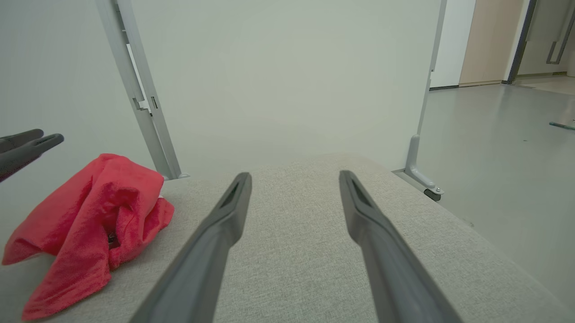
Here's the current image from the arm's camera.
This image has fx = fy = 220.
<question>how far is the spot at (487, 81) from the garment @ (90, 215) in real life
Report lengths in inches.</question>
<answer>168.0 in.</answer>
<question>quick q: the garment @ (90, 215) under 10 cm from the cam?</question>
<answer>No.</answer>
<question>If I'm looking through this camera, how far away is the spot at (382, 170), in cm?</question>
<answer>47.4 cm.</answer>
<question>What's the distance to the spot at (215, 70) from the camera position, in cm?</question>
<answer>65.3 cm.</answer>
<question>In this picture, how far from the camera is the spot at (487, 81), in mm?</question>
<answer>3013 mm.</answer>
